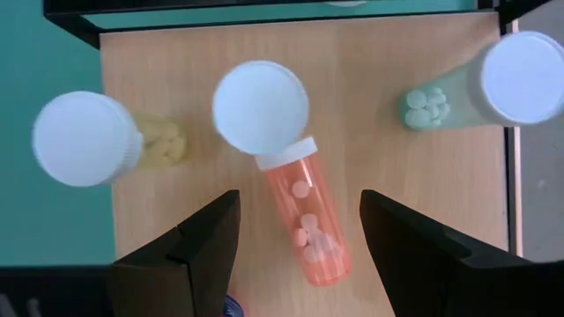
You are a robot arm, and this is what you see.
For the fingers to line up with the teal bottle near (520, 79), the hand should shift 57 millimeters to the right.
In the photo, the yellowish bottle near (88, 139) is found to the left of the gripper.
